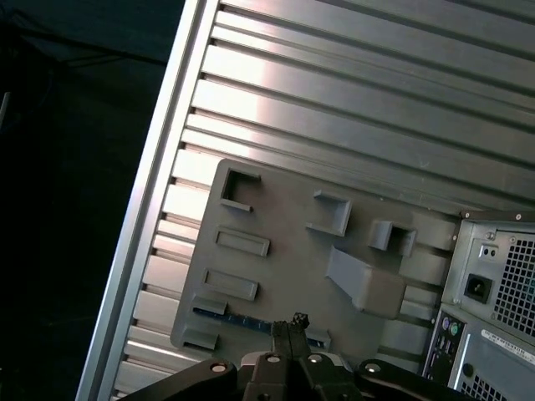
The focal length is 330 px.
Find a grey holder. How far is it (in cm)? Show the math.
Pixel: (376, 290)
Edge pixels: (354, 305), (371, 266)
Size in pixels = √((371 − 354)² + (305 − 266)²) = 43 px
Physical size ≈ 2.8 cm
Depth = focal length × physical size ÷ size in pixels = 330 × 2.8 ÷ 43 = 21.5 cm
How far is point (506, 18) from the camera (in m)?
0.359
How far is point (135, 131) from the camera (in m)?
1.176
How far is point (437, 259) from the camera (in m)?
0.360
